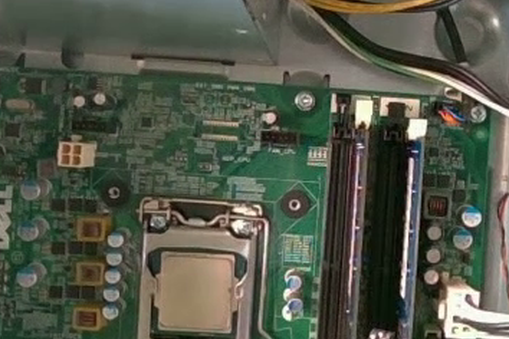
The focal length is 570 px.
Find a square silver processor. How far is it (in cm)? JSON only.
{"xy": [193, 299], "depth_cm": 23.3}
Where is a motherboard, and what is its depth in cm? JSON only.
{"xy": [140, 256], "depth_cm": 23.6}
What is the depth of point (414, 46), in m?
0.25
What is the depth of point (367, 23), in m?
0.25
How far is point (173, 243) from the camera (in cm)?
23.4
